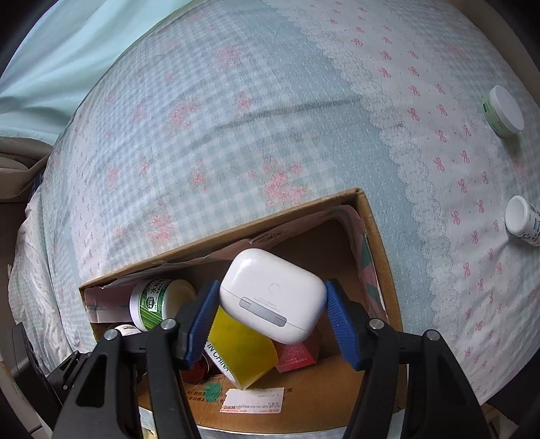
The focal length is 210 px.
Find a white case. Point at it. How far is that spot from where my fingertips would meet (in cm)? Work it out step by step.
Where the fingertips would meet: at (272, 288), depth: about 12.9 cm
White case: at (270, 294), depth: about 10.1 cm
Ahead = object depth - fingertip depth = 10.1 - 12.9 = -2.8 cm
Right of the fingertips: about -0.1 cm
Down from the fingertips: about -0.4 cm
Straight-line distance = sqrt(ahead^2 + right^2 + down^2) = sqrt((-2.8)^2 + (-0.1)^2 + (-0.4)^2) = 2.8 cm
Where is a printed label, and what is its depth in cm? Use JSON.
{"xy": [253, 399], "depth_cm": 15.2}
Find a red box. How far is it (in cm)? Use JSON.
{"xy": [302, 354], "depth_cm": 15.9}
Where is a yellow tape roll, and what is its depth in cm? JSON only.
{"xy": [244, 354], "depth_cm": 14.0}
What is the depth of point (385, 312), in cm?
9.8
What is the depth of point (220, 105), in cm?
21.0
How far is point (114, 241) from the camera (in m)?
0.266
